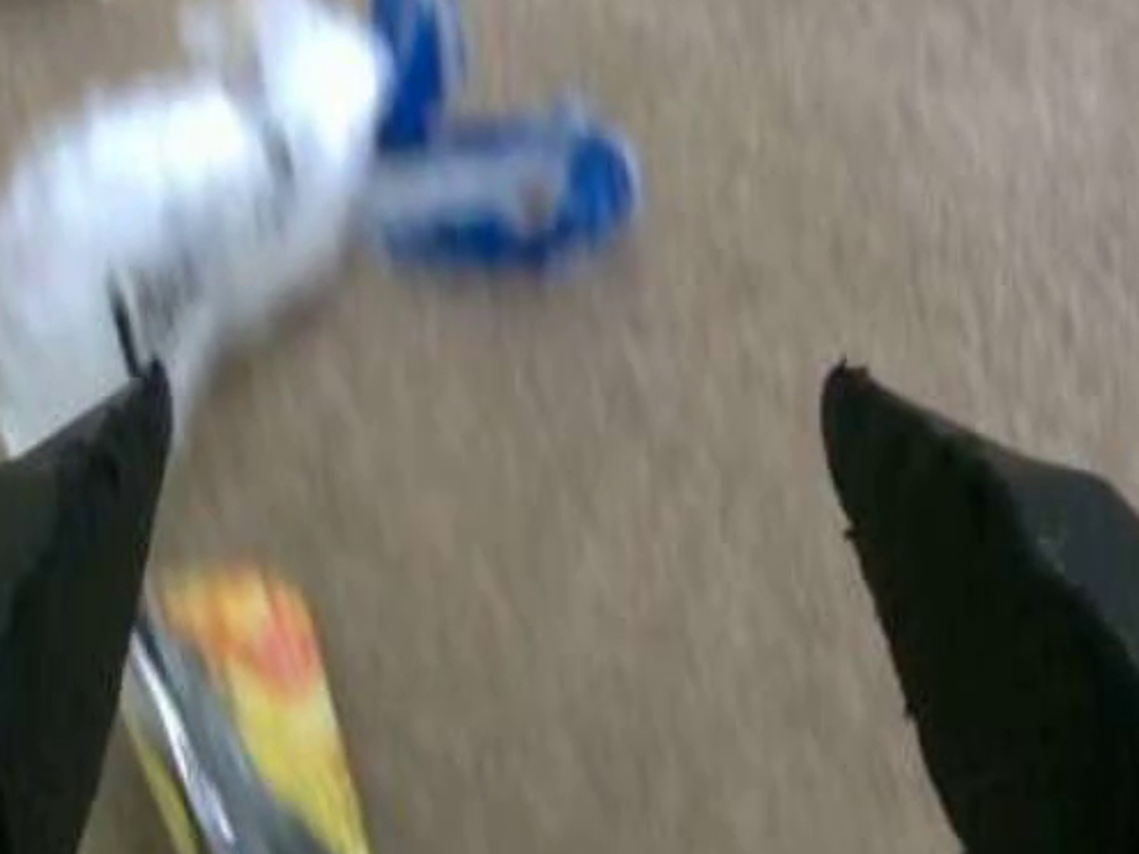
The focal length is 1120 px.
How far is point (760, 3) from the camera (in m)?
0.386
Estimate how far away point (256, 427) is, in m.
0.312
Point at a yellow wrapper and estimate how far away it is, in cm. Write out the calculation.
Pixel: (279, 822)
Edges: (176, 853), (358, 796)
Apparent span = sqrt((358 - 176)^2 + (853 - 796)^2) = 191 px
Physical span ≈ 4.2 cm
Distance from the camera = focal length * physical span / apparent span = 1120 * 4.2 / 191 = 24.6 cm
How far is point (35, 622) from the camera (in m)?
0.094
